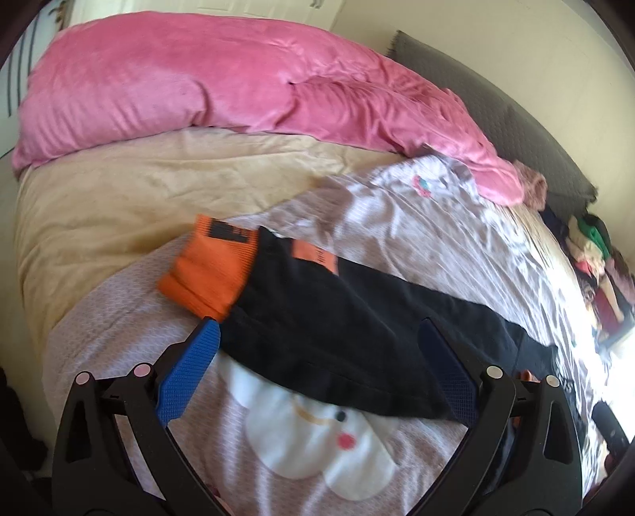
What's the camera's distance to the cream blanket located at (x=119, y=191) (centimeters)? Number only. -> 19.0
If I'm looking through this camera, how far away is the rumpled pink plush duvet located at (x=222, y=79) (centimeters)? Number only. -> 25.0
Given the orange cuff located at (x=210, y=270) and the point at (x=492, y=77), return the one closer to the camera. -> orange cuff located at (x=210, y=270)
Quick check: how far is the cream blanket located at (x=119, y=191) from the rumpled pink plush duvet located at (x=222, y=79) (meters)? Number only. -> 0.195
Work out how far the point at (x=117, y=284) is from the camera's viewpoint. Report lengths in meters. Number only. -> 0.130
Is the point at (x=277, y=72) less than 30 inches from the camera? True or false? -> True
